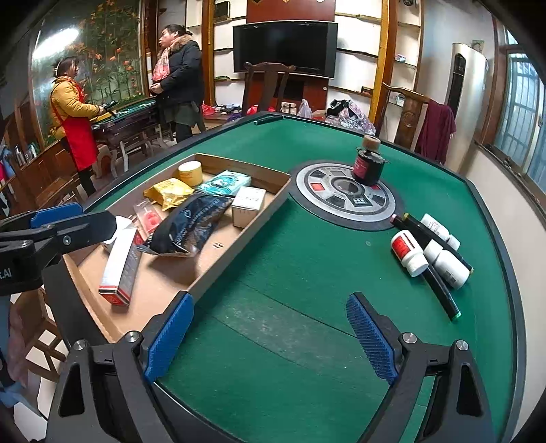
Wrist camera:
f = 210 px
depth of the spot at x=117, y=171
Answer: Estimated at 1846 mm.
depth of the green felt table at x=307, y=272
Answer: Estimated at 231 mm.
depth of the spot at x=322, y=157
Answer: Estimated at 455 mm.
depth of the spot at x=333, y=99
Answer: Estimated at 1877 mm.
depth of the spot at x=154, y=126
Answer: Estimated at 1447 mm.
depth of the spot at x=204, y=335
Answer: Estimated at 175 mm.
